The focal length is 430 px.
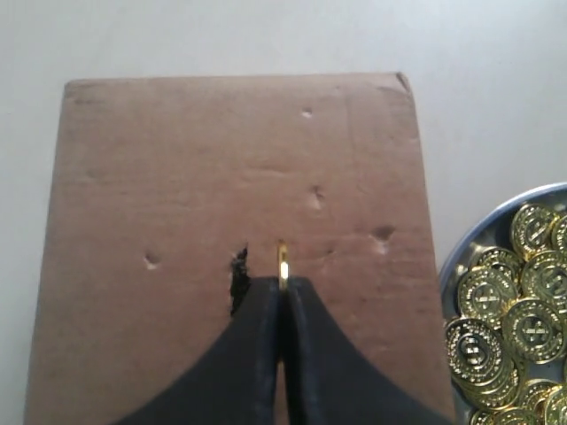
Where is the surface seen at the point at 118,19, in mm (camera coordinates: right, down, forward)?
(-115, -122, 310)

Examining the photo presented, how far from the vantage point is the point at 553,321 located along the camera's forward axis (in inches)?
9.39

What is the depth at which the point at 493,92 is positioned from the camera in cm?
28.3

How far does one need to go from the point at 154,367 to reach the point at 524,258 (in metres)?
0.207

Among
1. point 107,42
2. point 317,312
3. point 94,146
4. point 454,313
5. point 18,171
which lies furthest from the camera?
point 107,42

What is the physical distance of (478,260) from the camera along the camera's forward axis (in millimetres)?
246

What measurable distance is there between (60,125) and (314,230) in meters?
0.105

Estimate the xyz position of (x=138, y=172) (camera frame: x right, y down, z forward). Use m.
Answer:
(-0.053, -0.008, 0.162)

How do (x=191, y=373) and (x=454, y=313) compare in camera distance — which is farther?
(x=454, y=313)

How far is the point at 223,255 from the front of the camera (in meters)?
0.152

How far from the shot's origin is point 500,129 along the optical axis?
0.905 feet

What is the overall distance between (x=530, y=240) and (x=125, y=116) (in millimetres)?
222

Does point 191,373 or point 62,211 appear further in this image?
point 62,211

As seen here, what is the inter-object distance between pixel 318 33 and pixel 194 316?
222mm

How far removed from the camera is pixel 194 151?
0.164 meters

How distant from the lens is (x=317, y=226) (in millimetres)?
154

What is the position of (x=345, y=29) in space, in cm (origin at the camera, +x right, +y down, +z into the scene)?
(4.4, -11.2, 30.0)

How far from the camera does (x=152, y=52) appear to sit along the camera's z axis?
0.987ft

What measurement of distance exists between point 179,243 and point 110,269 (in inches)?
0.98

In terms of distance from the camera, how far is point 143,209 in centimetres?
15.7

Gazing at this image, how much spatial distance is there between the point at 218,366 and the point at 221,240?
0.081m

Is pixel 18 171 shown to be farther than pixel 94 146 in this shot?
Yes

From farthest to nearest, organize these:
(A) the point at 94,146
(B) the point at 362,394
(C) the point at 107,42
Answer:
(C) the point at 107,42 > (A) the point at 94,146 > (B) the point at 362,394
